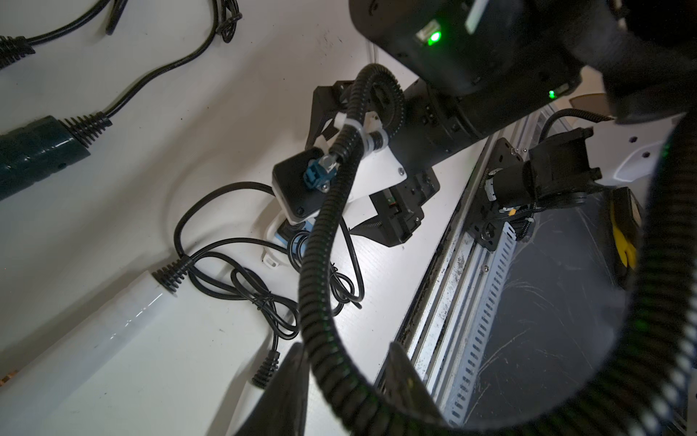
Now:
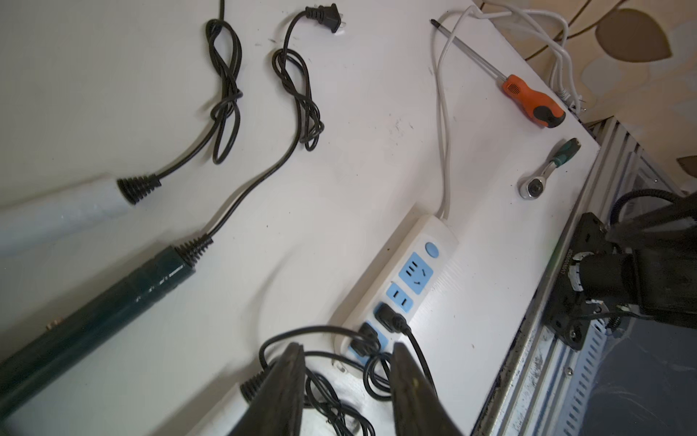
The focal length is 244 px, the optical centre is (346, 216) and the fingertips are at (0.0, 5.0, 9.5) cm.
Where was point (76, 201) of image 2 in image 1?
out of view
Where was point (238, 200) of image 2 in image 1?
[142, 82]
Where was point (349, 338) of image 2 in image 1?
[275, 223]
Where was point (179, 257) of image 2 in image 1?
[65, 130]
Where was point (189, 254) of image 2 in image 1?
[79, 131]
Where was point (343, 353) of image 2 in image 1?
[270, 239]
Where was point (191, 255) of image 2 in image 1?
[82, 133]
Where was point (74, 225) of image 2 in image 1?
out of view
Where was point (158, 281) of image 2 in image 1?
[35, 150]
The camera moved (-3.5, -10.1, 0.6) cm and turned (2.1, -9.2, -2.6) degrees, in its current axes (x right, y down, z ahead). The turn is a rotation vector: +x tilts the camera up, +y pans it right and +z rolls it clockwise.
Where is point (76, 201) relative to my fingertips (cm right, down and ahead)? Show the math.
Same point in image 1: out of view, so can't triangulate
Depth by eye ≈ 20.3 cm
Right of the camera ≈ -22.7 cm
Down from the camera ≈ -1.2 cm
From the fingertips = (right, down, depth) − fingertips = (-22.7, -1.2, 20.3) − (0.0, 5.0, 9.5) = (-22.7, -6.2, 10.8) cm
Between the fingers? no
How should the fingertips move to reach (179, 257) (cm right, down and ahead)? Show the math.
Same point in image 1: (65, 130)
Lens distortion: small
Without the rotation = (65, 130) rotated by (-2.1, 9.2, 2.6) degrees = (148, 142)
Parallax in y = 142 − 257 = -115 px
Pixels from centre = 142 − 216 = -74 px
Depth = (focal length × move down − pixels from centre × move ahead) / parallax = (244 × (-10.1) − (-74) × 0.6) / (-115) = (-2464.4 − (-44.4)) / (-115) = -2420 / (-115) = 21.0 cm
Right of the camera ≈ -14.5 cm
Down from the camera ≈ 3.2 cm
From the fingertips = (right, down, depth) − fingertips = (-14.5, 3.2, 21.0) − (0.0, 5.0, 9.5) = (-14.5, -1.8, 11.5) cm
Between the fingers? no
